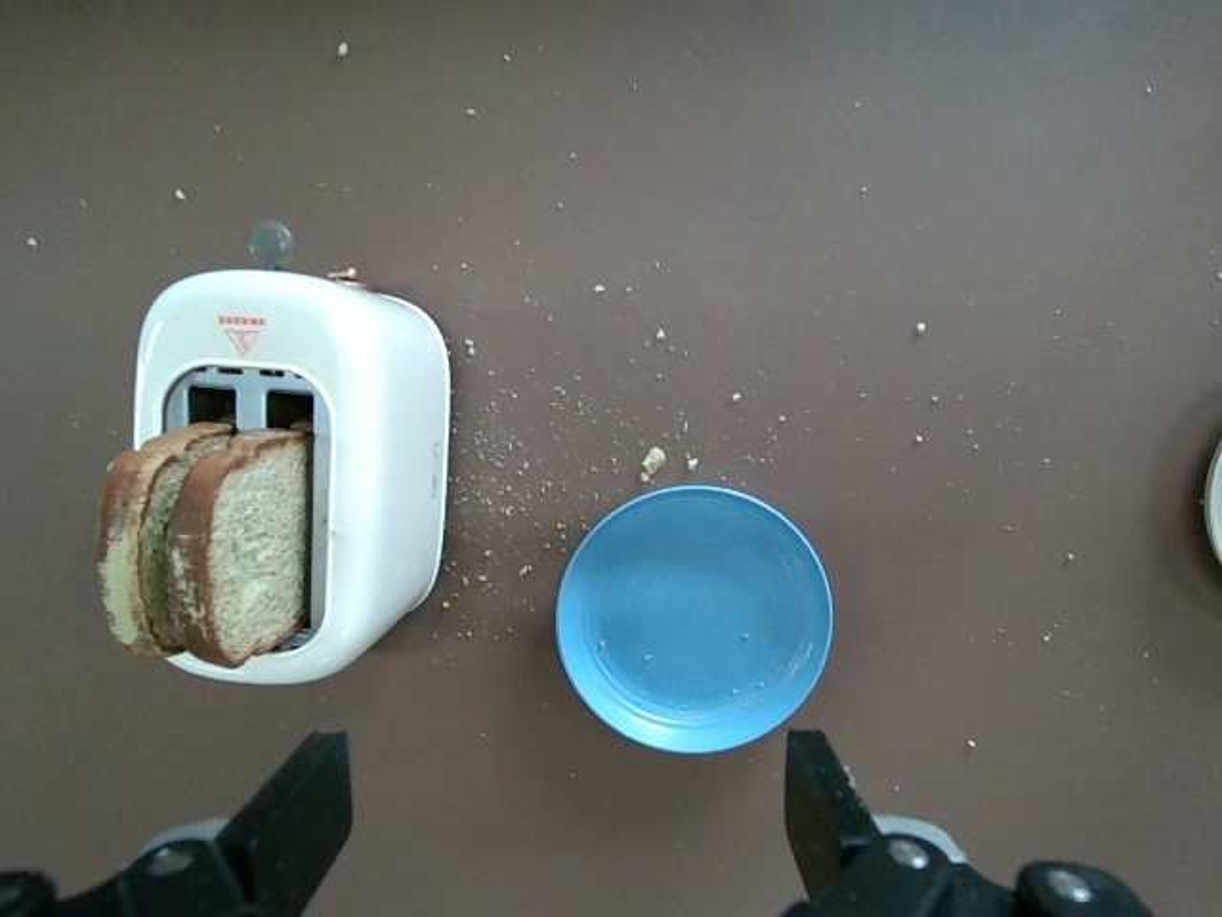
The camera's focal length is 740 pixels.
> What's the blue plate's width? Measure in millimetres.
Close to 195 millimetres.
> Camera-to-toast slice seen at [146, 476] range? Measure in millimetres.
About 320 millimetres.
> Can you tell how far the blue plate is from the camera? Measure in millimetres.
Its depth is about 546 millimetres.
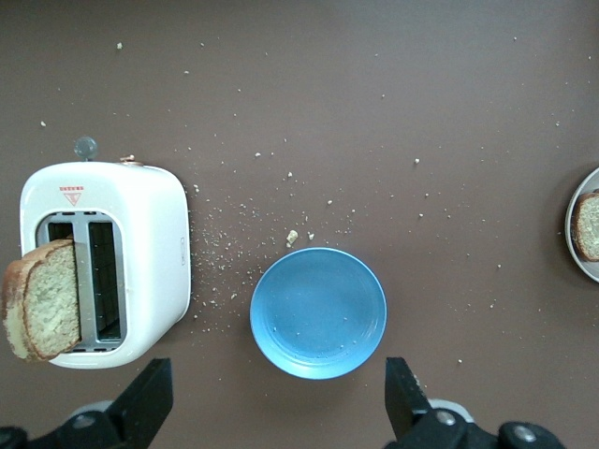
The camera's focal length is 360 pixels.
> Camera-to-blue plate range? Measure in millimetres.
About 541 millimetres.
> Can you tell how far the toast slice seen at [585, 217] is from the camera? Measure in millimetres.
Its depth is about 522 millimetres.
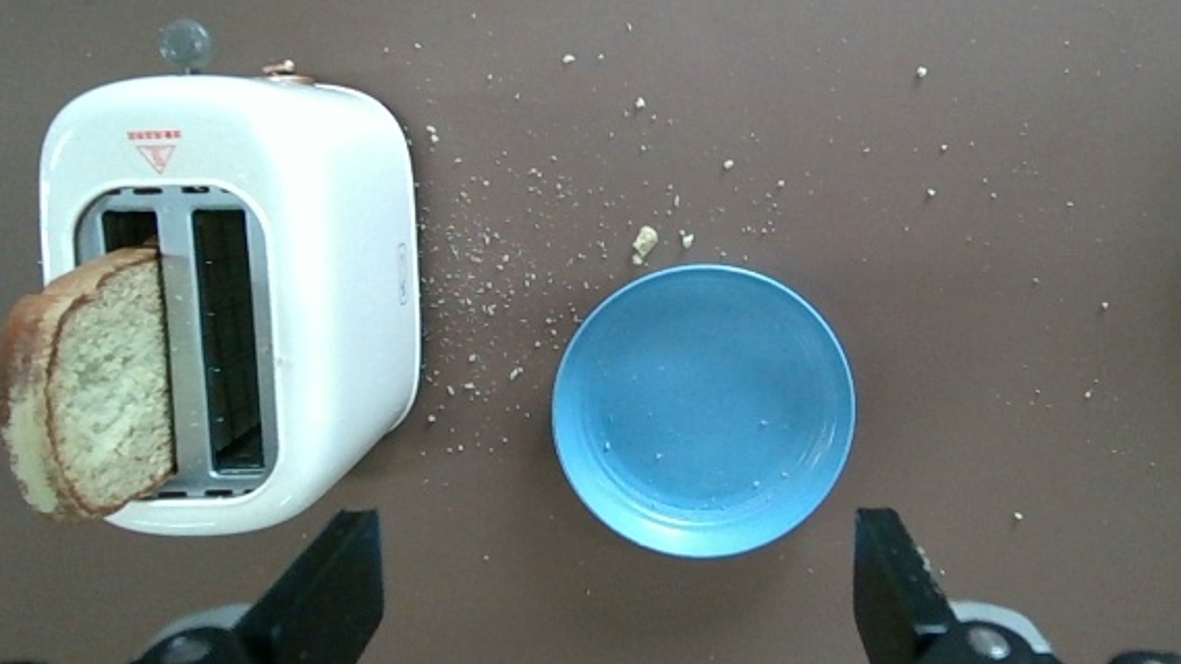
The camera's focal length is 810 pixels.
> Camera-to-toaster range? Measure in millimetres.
About 365 millimetres.
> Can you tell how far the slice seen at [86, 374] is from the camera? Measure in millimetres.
Its depth is about 328 millimetres.
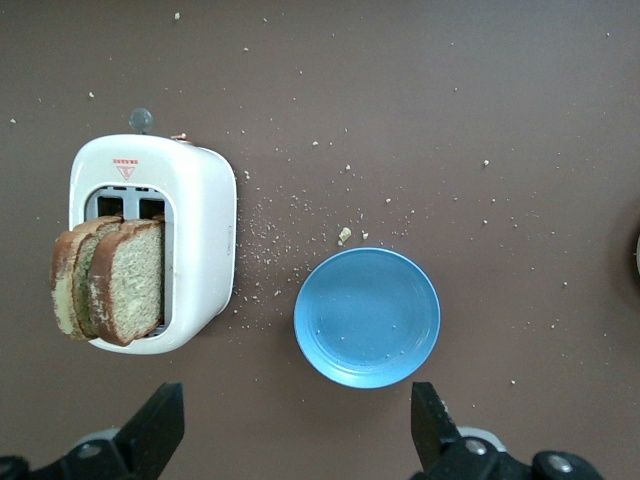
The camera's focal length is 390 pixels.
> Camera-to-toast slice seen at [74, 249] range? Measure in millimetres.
About 312 millimetres.
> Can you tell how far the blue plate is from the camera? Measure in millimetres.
Its depth is about 540 millimetres.
